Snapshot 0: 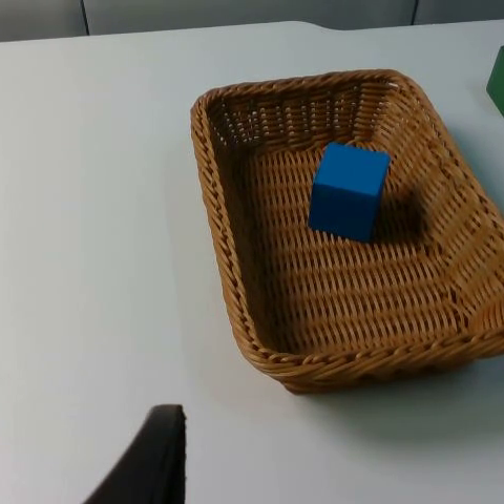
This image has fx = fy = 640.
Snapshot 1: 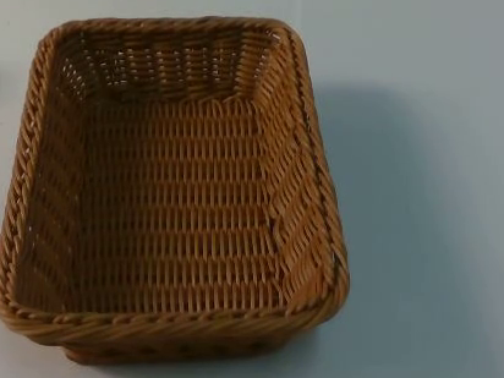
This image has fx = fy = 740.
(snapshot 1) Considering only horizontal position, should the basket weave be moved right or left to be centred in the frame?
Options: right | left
right

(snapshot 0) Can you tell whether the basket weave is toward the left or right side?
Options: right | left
right

